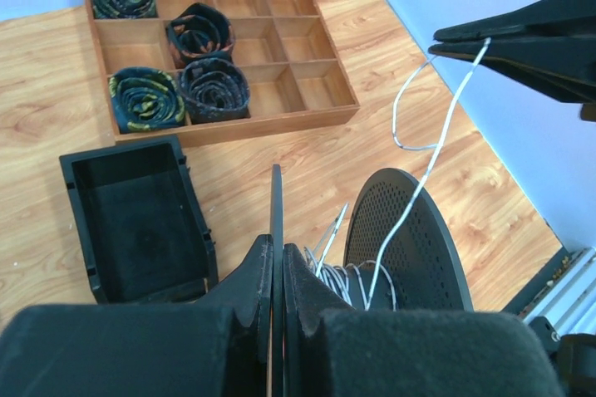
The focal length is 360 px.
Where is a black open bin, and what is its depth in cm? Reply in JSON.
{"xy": [134, 219], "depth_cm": 43.4}
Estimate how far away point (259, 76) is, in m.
0.54
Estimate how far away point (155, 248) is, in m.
0.43
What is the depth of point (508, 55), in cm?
15.7
